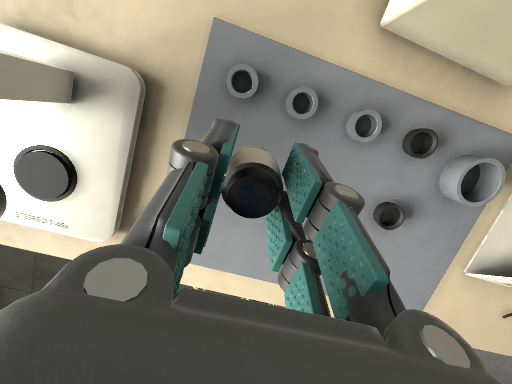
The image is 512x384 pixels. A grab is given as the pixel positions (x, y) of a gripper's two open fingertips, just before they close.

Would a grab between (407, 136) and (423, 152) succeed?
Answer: No

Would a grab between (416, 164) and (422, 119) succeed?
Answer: Yes

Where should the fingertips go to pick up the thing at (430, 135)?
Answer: [[409, 165], [423, 120]]

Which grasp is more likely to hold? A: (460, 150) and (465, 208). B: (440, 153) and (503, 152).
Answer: A

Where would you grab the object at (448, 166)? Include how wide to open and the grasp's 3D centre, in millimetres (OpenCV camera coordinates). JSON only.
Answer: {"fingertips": [[452, 207], [482, 148]], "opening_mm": 87, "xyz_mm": [292, -18, 352]}

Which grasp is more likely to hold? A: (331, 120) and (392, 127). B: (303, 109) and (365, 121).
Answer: A

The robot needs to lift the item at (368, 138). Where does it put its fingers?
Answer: [[357, 149], [366, 100]]

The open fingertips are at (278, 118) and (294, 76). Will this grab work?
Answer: No

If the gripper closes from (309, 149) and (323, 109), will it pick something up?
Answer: No

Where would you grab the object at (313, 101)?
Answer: [[296, 78], [303, 127]]

